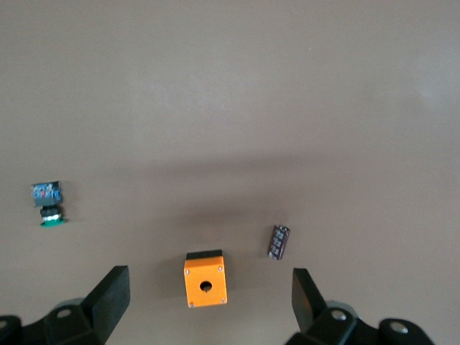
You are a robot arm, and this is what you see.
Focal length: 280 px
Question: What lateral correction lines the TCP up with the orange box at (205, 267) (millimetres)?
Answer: left by 34

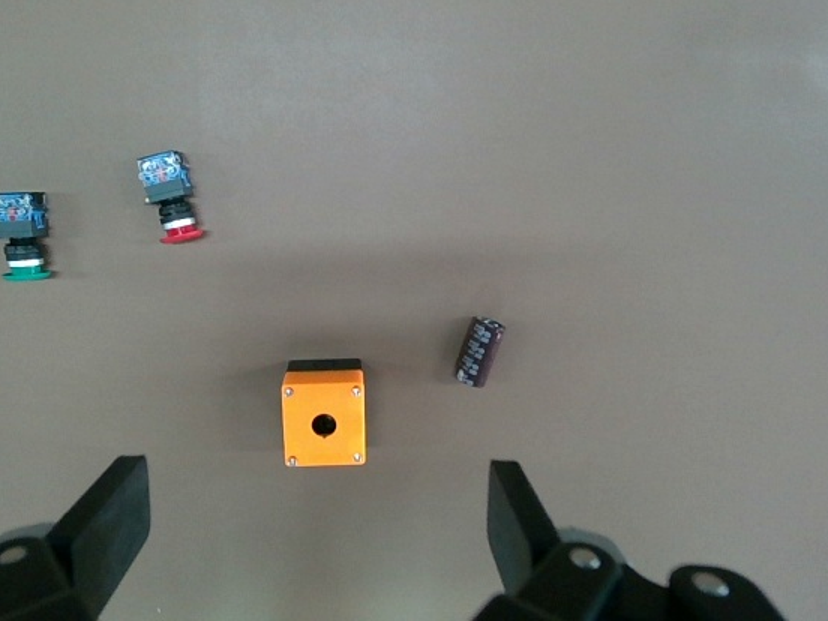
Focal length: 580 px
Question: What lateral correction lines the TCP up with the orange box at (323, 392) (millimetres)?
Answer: left by 20

